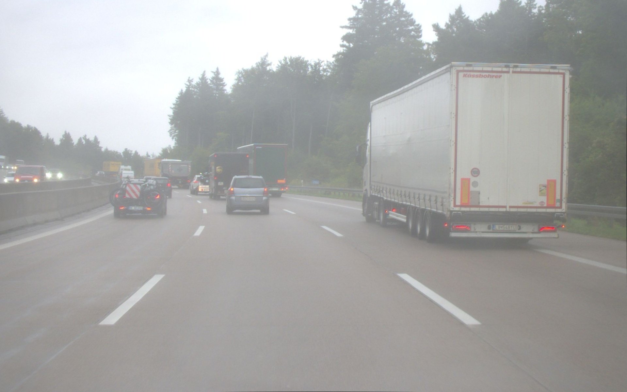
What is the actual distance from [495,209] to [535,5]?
4.19m

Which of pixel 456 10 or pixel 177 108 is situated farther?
pixel 177 108

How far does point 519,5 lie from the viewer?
2282 cm

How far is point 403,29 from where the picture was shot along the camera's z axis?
22.9 metres

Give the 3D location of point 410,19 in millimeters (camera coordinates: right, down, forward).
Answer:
(2021, -3490, 22752)

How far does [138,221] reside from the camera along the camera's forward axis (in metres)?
38.8

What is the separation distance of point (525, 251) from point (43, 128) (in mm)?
20610

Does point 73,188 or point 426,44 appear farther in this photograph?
point 73,188

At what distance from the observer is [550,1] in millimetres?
22669

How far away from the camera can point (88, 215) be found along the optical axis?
38492 millimetres

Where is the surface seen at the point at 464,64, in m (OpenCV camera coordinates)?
(3.11, -2.58, 22.76)

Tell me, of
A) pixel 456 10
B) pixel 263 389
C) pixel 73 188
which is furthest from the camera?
pixel 73 188

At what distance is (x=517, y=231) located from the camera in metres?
23.2

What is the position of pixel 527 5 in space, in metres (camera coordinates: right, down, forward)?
(4.38, -3.76, 22.70)

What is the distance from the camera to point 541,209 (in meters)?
22.9

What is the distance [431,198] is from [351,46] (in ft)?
18.8

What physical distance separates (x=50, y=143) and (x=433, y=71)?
19.2 m

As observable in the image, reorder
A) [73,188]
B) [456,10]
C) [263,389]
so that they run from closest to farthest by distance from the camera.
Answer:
[263,389] → [456,10] → [73,188]

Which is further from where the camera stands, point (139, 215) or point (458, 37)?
point (139, 215)

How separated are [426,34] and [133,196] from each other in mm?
18313

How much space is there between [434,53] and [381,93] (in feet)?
4.42

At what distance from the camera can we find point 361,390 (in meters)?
8.10

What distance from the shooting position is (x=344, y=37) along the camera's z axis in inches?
904
